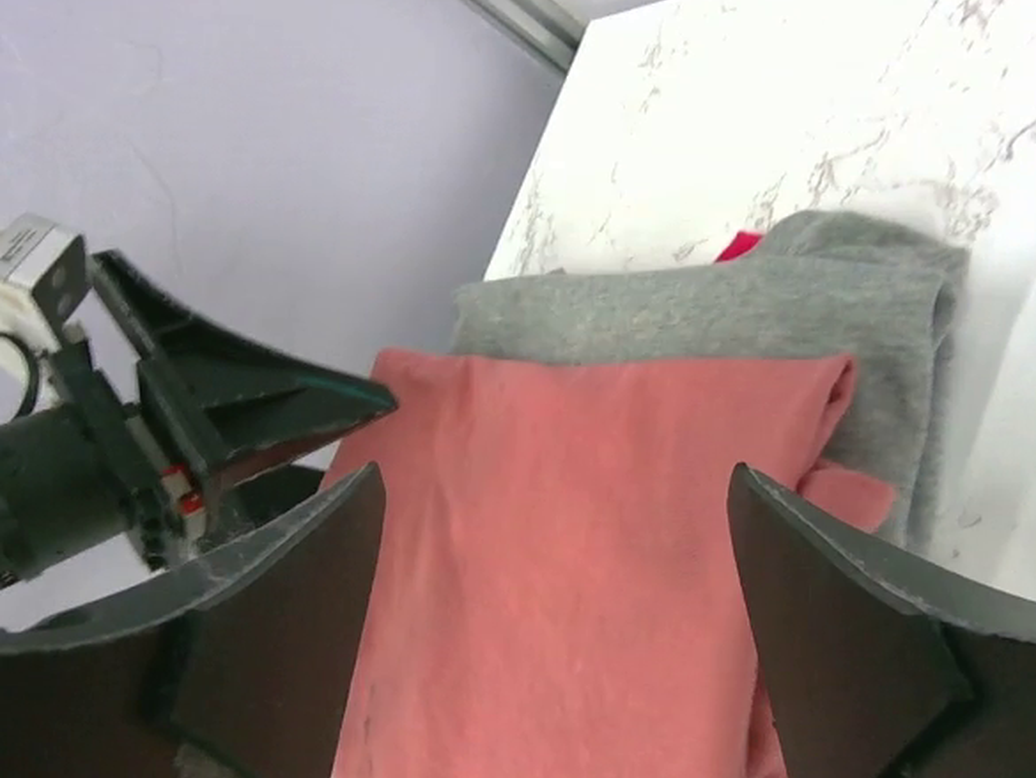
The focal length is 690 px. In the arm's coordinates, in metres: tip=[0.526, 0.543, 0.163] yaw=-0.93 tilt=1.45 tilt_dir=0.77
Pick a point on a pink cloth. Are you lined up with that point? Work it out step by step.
Pink cloth: pixel (556, 658)
Spot straight below the gripper: (848, 593)
Offset right in the picture ≈ -0.074 m
Offset up in the picture ≈ -0.019 m
Picture right, in the arm's axes = (cos(yaw), sin(yaw)) = (cos(-0.93), sin(-0.93)) = (0.598, -0.802)
Picture up, in the arm's axes = (-sin(yaw), cos(yaw)) = (0.802, 0.598)
Move = offset right × picture right + offset up × picture up = -0.074 × (0.598, -0.802) + (-0.019) × (0.802, 0.598) = (-0.059, 0.048) m
New position = tip + move = (0.526, 0.543) + (-0.059, 0.048) = (0.467, 0.591) m
Length of the move = √((-0.059)² + 0.048²) = 0.076 m
Lined up (within 0.02 m)? 0.076 ≥ 0.02, so no
